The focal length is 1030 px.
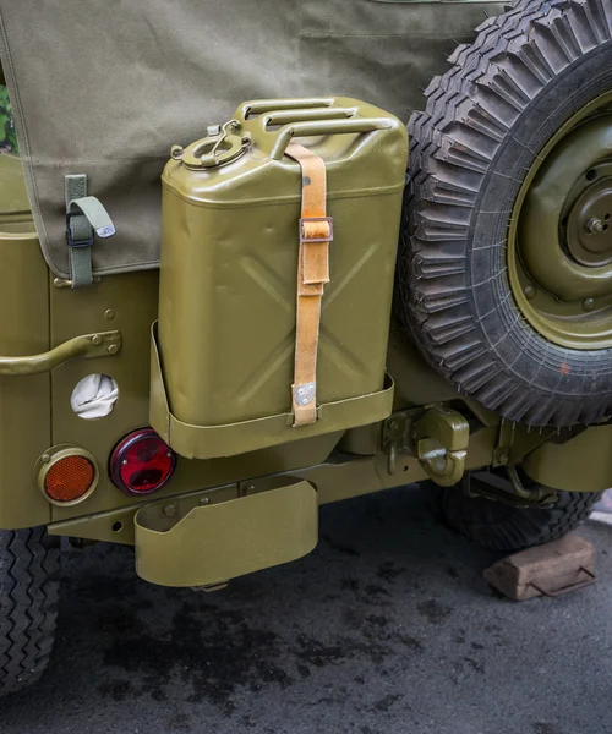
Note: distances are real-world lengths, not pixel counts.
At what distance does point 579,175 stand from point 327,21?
2.38 ft

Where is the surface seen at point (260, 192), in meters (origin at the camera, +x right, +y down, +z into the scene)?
(-0.09, -0.34, 2.02)

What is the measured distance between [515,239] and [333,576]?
1.43 meters

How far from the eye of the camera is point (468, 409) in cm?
290

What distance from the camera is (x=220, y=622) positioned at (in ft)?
10.4

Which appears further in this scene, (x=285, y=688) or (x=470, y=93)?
(x=285, y=688)

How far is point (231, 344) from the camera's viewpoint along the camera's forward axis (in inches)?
84.2

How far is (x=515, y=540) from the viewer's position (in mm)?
3564

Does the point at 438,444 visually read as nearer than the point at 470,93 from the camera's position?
No

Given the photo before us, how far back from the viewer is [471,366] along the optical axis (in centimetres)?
248

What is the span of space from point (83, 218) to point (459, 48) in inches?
37.9

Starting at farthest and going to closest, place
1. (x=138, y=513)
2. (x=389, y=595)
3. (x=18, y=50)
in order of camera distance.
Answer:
(x=389, y=595), (x=138, y=513), (x=18, y=50)

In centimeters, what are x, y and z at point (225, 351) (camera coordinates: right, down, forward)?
(-17, -3, 214)

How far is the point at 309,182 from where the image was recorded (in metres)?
2.05

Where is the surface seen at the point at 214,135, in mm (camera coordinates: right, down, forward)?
(-195, -497, 2209)

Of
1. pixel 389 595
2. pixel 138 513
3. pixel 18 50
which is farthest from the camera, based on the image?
pixel 389 595

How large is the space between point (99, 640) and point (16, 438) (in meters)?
1.04

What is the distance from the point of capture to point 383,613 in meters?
3.28

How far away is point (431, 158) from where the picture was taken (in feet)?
7.47

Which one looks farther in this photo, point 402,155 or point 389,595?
point 389,595

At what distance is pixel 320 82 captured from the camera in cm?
236

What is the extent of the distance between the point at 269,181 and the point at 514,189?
628 millimetres

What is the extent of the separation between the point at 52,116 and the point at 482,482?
1.91 m
